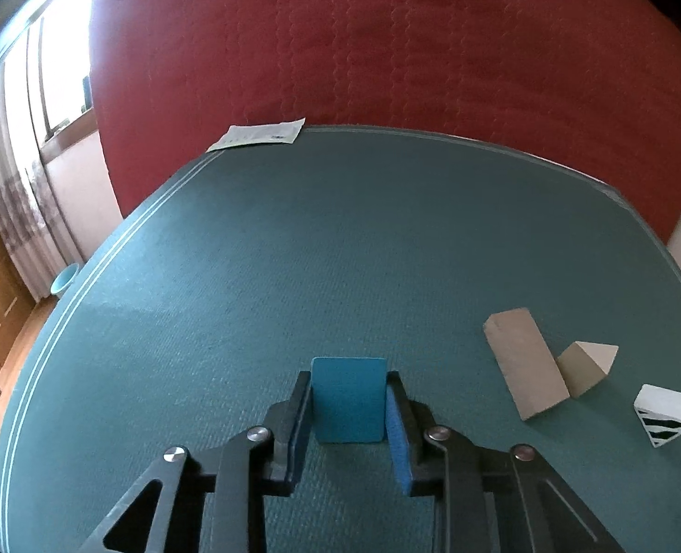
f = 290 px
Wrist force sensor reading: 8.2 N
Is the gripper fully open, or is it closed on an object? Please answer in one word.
Closed
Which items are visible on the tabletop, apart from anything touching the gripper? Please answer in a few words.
Two tan blocks, a white-and-black block and a paper slip.
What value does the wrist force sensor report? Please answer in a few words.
8.2 N
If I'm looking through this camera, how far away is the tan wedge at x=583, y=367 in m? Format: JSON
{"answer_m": 0.098}
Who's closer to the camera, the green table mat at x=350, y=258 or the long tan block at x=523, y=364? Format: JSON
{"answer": "long tan block"}
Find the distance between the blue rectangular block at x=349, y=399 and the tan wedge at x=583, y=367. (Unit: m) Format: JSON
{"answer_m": 0.118}
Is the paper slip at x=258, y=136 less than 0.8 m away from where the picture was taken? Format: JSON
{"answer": true}
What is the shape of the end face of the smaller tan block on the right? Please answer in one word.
Triangular
